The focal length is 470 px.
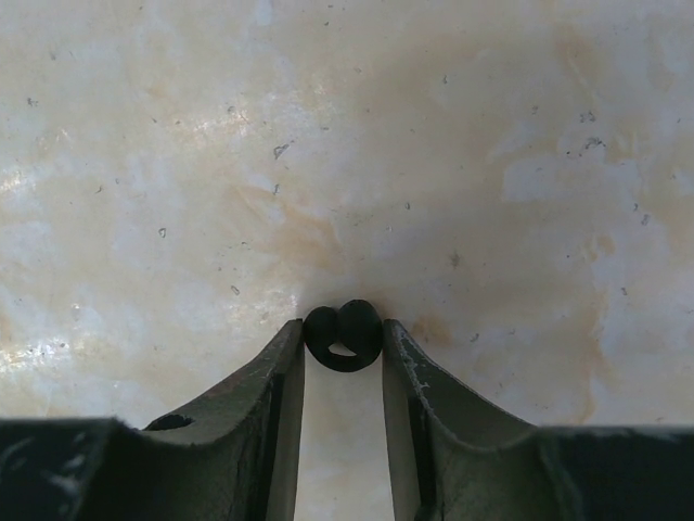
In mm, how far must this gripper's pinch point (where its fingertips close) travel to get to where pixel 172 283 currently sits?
58

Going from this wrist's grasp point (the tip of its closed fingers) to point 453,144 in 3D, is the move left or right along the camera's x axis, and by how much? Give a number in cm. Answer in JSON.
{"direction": "right", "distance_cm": 3.1}

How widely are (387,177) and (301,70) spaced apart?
0.038 metres

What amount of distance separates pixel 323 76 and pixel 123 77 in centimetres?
5.8

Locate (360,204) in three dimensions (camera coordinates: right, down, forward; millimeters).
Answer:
(4, -17, 140)

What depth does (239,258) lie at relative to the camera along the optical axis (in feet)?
0.487

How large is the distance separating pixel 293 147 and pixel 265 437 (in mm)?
88

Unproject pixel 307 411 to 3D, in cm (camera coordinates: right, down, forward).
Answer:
(-1.4, 5.3, 16.3)

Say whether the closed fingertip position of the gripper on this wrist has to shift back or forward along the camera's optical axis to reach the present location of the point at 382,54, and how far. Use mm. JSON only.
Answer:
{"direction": "back", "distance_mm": 21}

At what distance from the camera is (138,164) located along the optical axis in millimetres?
143

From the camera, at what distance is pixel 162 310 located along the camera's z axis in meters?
0.156

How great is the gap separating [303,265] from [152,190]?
5.1cm

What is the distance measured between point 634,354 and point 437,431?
113 mm

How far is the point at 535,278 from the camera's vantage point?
0.466 feet

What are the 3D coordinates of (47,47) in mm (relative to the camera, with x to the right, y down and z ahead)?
(-86, -61, 135)

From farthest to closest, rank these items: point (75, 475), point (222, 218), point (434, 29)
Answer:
1. point (222, 218)
2. point (434, 29)
3. point (75, 475)

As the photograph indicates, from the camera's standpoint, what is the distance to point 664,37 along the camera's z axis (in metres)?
0.120

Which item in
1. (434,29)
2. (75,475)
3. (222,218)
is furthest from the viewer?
(222,218)

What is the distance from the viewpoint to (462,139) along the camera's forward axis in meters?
0.132

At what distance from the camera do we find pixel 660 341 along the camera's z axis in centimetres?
14.5

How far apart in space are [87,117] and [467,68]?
11.1 cm

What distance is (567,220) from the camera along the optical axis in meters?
0.136

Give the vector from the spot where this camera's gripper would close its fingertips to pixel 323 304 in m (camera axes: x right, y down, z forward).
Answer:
(-0.007, -0.007, 0.002)

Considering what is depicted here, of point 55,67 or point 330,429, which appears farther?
point 330,429

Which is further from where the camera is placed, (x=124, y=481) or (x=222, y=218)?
(x=222, y=218)

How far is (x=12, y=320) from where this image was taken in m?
0.163
